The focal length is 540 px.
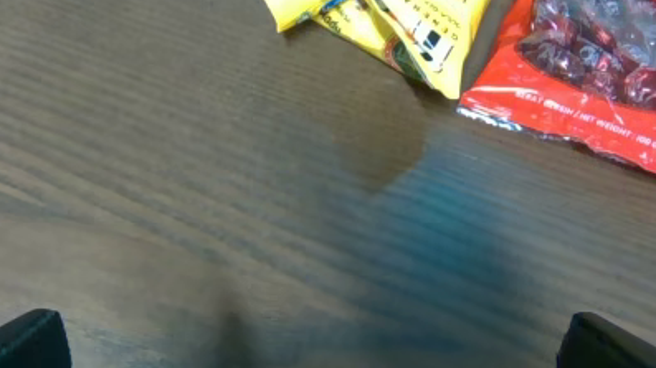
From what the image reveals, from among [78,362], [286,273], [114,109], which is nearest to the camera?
[78,362]

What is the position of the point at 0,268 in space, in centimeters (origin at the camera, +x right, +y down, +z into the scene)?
(-11.4, 2.9, 18.4)

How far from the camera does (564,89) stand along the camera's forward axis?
8.93 inches

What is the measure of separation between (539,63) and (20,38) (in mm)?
228

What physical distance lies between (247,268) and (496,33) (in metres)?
0.172

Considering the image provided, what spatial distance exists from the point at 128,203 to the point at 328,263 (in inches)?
3.09

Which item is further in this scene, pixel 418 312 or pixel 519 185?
pixel 519 185

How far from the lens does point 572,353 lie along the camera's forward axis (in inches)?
3.73

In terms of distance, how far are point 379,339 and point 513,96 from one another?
0.116 meters

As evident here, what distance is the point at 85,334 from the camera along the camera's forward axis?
0.178 meters

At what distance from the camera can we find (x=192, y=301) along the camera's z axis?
0.618 ft

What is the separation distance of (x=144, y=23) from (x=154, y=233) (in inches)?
4.15

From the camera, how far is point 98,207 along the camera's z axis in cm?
19.9

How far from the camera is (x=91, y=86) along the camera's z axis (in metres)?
0.223

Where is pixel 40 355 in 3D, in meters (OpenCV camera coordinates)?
(-0.047, 0.028, 0.088)

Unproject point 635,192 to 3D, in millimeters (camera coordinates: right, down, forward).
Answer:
(133, 3, 236)

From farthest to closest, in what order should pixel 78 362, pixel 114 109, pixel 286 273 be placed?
pixel 114 109 → pixel 286 273 → pixel 78 362

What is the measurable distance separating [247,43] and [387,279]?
124 millimetres

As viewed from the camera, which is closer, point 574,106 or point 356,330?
point 356,330

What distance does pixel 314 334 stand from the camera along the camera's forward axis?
189 mm

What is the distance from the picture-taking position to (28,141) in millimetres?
207

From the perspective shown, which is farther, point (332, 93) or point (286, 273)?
point (332, 93)

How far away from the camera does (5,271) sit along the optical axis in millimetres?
184
